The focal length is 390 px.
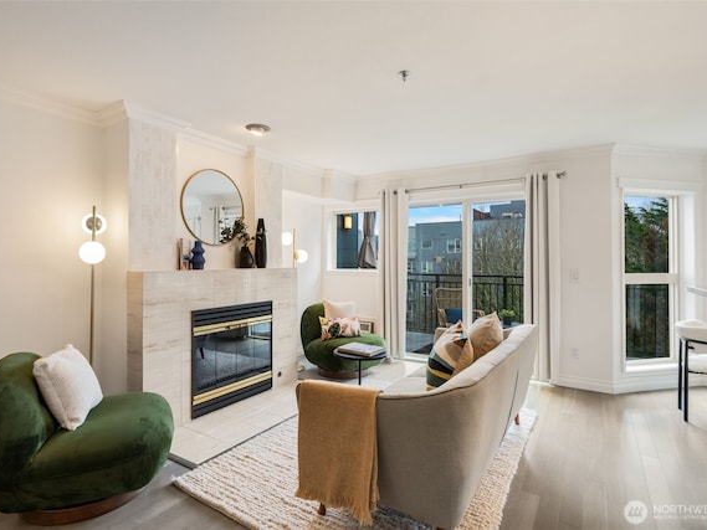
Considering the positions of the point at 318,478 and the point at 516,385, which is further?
the point at 516,385

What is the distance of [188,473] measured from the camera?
2.37 m

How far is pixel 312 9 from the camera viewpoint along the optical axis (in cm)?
178

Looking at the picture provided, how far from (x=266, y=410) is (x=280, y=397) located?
0.33 m

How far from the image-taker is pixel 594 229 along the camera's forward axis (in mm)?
4049

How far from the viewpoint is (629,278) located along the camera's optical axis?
425 cm

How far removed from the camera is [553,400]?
377 cm

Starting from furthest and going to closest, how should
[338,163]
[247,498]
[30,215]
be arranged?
[338,163] → [30,215] → [247,498]

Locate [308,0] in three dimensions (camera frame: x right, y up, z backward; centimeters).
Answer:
(-20, 117, -172)

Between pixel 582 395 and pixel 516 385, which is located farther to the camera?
pixel 582 395

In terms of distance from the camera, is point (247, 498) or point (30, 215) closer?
point (247, 498)

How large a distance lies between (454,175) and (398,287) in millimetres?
1555

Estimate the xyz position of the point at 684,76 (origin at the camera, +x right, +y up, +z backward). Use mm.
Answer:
(2063, 1181, -2511)

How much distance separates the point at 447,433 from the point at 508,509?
919 mm

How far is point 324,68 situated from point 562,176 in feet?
9.86

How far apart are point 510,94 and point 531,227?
1876mm

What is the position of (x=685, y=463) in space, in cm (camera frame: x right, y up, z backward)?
(218, -131, -264)

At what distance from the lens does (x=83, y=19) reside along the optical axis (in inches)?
71.9

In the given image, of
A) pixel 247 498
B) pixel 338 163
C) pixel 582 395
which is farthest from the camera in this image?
pixel 338 163

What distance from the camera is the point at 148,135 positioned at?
3.01 metres

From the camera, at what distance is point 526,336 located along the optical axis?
8.61ft

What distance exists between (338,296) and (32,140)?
3.85 meters

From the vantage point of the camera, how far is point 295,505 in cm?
208
